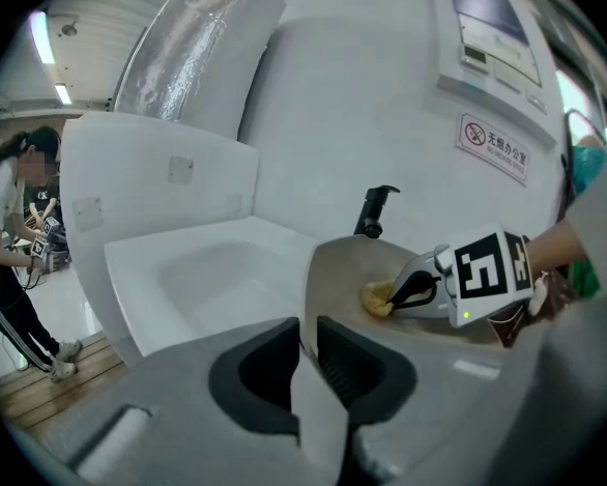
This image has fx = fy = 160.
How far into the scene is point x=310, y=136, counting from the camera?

405 mm

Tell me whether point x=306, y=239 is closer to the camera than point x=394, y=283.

No

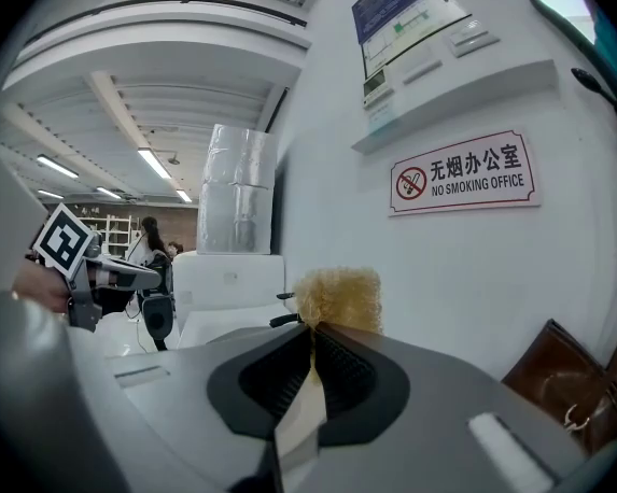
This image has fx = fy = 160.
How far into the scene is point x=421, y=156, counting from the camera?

237 mm

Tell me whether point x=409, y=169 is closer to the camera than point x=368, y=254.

Yes

